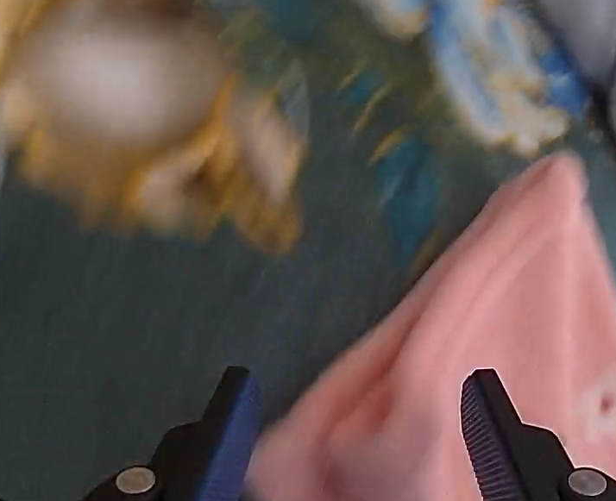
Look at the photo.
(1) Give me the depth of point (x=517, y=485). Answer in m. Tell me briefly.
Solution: The z-distance from the camera to point (x=517, y=485) is 0.076 metres.
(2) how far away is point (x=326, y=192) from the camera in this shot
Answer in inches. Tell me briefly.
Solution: Along the camera's viewing axis, point (x=326, y=192) is 6.8 inches out.
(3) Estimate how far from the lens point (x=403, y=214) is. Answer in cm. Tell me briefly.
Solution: The range from the camera to point (x=403, y=214) is 18.7 centimetres.
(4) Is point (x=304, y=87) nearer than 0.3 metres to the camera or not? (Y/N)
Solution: Y
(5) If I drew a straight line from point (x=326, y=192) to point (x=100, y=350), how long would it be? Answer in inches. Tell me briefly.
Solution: The direct distance between point (x=326, y=192) and point (x=100, y=350) works out to 3.4 inches.
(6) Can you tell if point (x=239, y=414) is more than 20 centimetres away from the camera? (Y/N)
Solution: N
